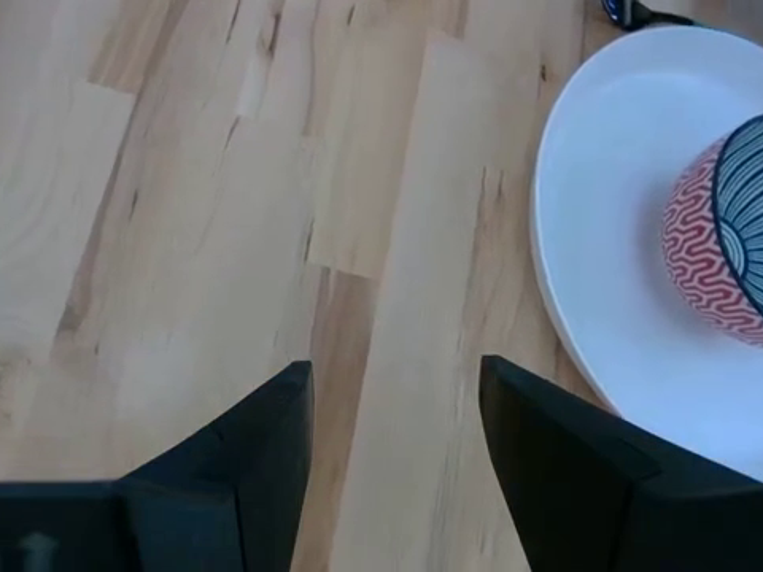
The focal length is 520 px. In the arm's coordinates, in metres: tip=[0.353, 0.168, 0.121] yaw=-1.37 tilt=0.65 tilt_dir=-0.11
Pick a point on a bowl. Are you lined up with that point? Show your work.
Bowl: pixel (757, 216)
Spot straight below the gripper: (307, 407)
Gap right in the image ≈ 0.258 m
Gap up in the image ≈ 0.109 m
Image right, in the arm's axes = (cos(yaw), sin(yaw)) = (cos(-1.37), sin(-1.37)) = (0.199, -0.980)
Image up, in the arm's axes = (-sin(yaw), cos(yaw)) = (0.980, 0.199)
Move = gap right × image right + gap up × image up = 0.258 × (0.199, -0.980) + 0.109 × (0.980, 0.199) = (0.158, -0.231) m
Target = tip + move = (0.353, 0.168) + (0.158, -0.231) = (0.511, -0.063) m
Distance to move = √(0.158² + (-0.231)²) = 0.280 m
Lined up (within 0.02 m)? 0.280 ≥ 0.02, so no
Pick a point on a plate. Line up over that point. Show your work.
Plate: pixel (749, 404)
Spot straight below the gripper: (307, 407)
Gap right in the image ≈ 0.251 m
Gap up in the image ≈ 0.003 m
Image right, in the arm's axes = (cos(yaw), sin(yaw)) = (cos(-1.37), sin(-1.37)) = (0.199, -0.980)
Image up, in the arm's axes = (-sin(yaw), cos(yaw)) = (0.980, 0.199)
Move = gap right × image right + gap up × image up = 0.251 × (0.199, -0.980) + 0.003 × (0.980, 0.199) = (0.053, -0.245) m
Target = tip + move = (0.353, 0.168) + (0.053, -0.245) = (0.406, -0.077) m
Distance to move = √(0.053² + (-0.245)²) = 0.251 m
Lined up already (within 0.02 m)? 0.251 ≥ 0.02, so no
